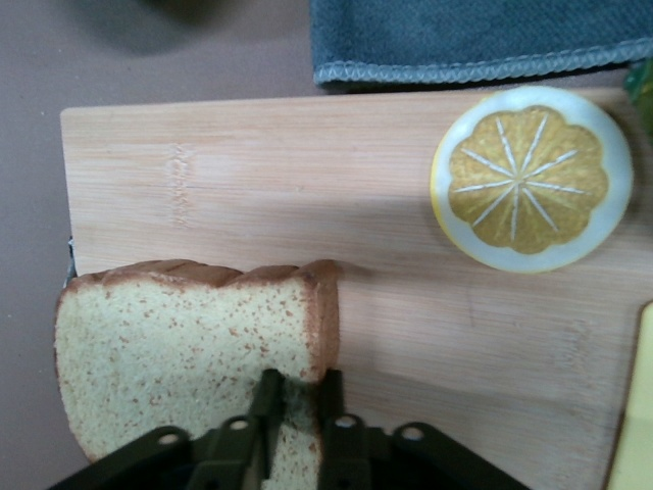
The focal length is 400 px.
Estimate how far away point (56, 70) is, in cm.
19.9
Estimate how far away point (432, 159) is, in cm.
13.7
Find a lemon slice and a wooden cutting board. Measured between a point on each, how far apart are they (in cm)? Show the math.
Lemon slice: at (532, 176), depth: about 12.4 cm
Wooden cutting board: at (511, 361), depth: about 13.9 cm
Offset in the image plane: about 6.3 cm
Depth offset = 13.9 - 12.4 = 1.5 cm
Distance = sqrt(offset in the image plane^2 + depth offset^2) = sqrt(6.3^2 + 1.5^2) = 6.5 cm
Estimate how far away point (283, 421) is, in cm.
15.3
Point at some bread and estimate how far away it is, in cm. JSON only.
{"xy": [164, 342], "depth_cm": 16.5}
